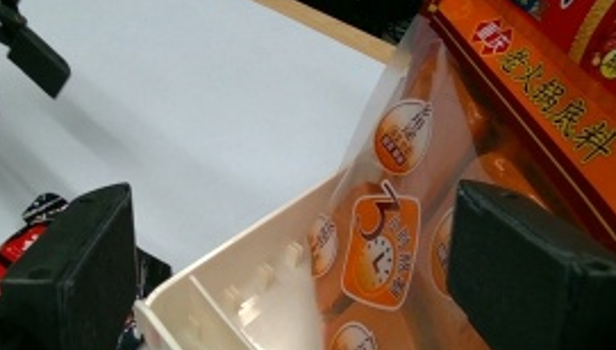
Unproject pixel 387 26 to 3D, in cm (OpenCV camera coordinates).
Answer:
(32.0, -61.2, 208.5)

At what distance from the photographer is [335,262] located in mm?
253

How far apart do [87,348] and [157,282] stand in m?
0.21

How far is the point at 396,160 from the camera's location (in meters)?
0.23

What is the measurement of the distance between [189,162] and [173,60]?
0.15m

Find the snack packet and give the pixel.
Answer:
[3, 257]

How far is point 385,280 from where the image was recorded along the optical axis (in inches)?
8.53

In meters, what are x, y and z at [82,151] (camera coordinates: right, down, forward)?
(-0.170, -0.018, 0.357)

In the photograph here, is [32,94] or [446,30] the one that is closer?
[446,30]

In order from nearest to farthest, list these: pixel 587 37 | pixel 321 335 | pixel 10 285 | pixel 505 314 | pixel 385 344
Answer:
pixel 10 285 → pixel 505 314 → pixel 587 37 → pixel 385 344 → pixel 321 335

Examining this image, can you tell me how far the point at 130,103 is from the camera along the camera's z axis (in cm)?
40.8

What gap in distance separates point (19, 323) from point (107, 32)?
1.586ft

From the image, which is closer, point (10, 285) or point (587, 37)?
point (10, 285)

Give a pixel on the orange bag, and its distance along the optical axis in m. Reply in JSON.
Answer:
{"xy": [383, 251], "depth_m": 0.223}

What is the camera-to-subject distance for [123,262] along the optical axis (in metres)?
0.09

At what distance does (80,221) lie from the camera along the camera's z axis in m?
0.08

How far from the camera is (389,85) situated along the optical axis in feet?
0.81

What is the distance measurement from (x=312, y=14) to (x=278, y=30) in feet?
0.26

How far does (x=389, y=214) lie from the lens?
22.6 centimetres
